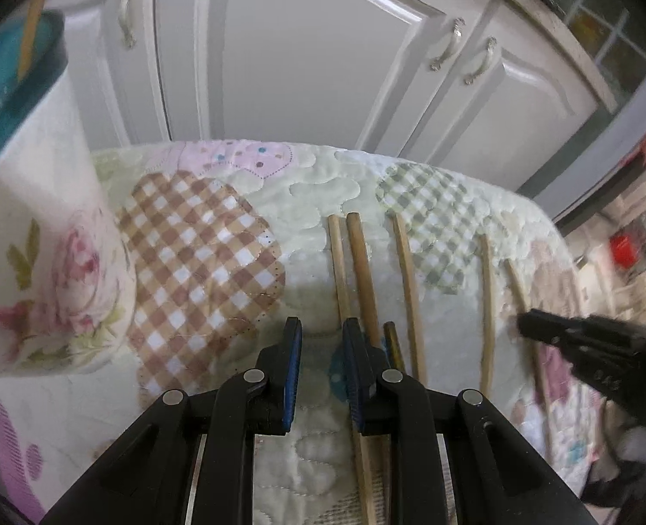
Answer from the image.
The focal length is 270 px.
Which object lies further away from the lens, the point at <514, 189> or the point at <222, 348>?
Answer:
the point at <514, 189>
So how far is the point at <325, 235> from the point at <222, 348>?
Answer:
3 in
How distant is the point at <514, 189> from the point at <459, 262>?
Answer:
28 in
